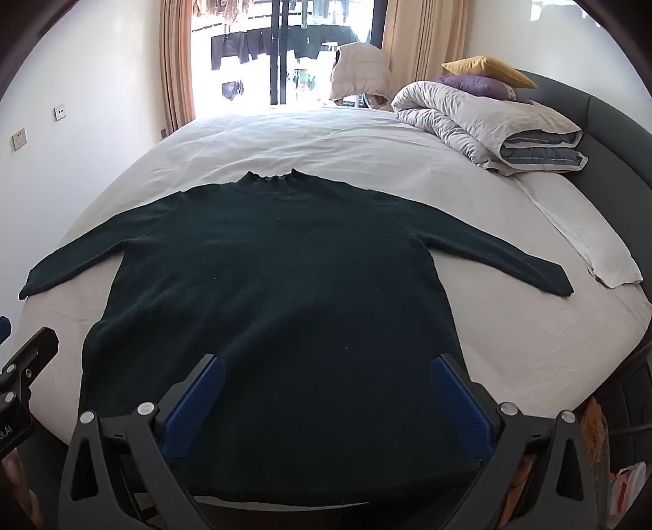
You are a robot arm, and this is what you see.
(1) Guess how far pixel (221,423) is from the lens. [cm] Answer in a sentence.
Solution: The picture puts pixel (221,423) at a depth of 16.6cm.
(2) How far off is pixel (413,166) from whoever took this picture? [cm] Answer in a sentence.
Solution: In this image, the depth of pixel (413,166) is roughly 65.0cm.
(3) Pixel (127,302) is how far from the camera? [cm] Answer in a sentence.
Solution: Seen from the camera, pixel (127,302) lies at a depth of 22.4cm.
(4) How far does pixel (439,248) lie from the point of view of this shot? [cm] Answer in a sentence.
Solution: The depth of pixel (439,248) is 39.0cm.
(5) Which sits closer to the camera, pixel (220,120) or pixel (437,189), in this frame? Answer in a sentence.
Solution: Checking pixel (220,120) against pixel (437,189), the one with less depth is pixel (437,189).
